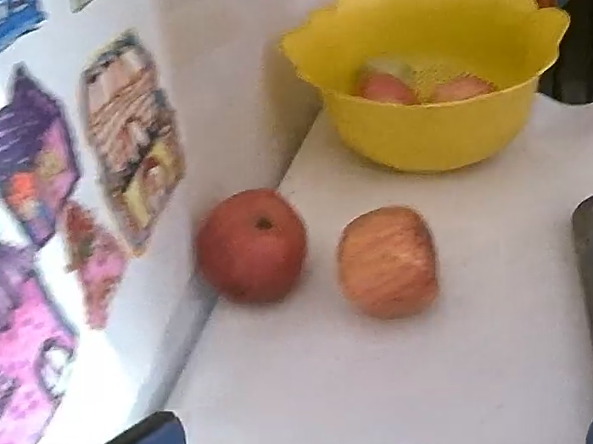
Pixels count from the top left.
Suppose a gap were cut just big enough for the dark red round apple to drop through. Could the yellow bowl at (x=463, y=24) be dropped through it?
No.
Which item needs a wide doorway for the arm to carry it through, the dark red round apple or the yellow bowl at (x=463, y=24)?
The yellow bowl.
